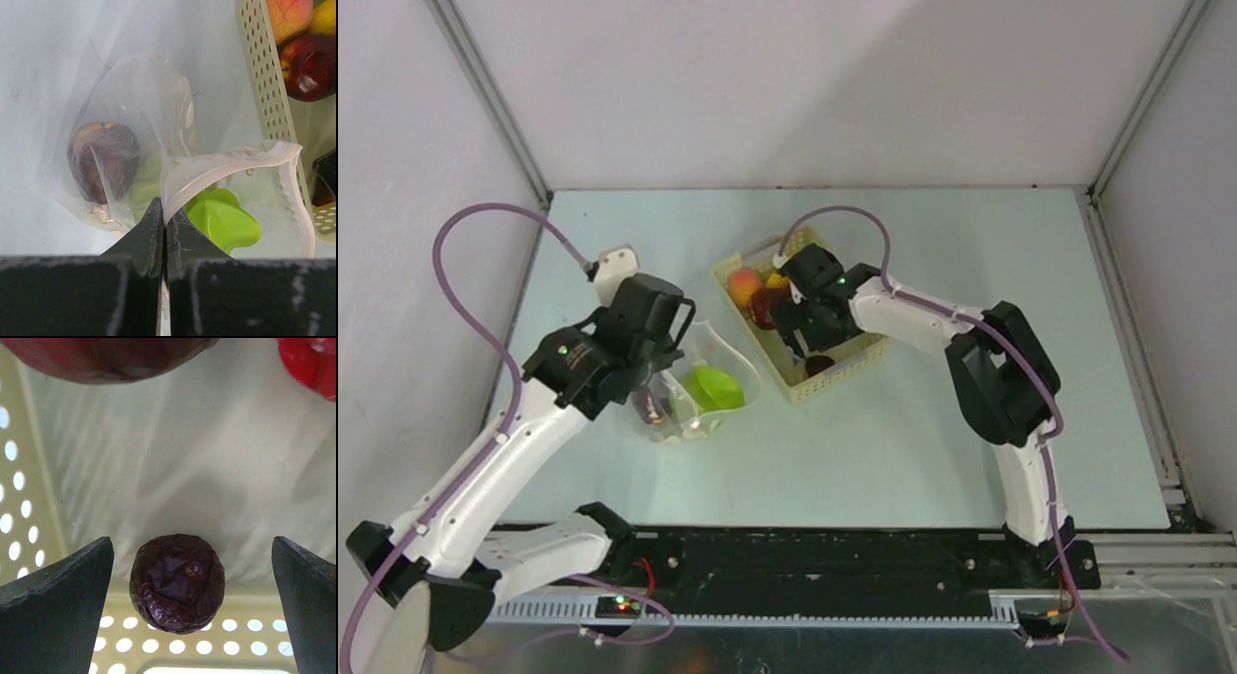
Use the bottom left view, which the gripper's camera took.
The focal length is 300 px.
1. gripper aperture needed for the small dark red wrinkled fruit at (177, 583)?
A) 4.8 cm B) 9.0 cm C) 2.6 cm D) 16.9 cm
A) 4.8 cm
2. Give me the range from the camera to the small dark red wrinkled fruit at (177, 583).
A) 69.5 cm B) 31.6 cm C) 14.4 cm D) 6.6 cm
C) 14.4 cm
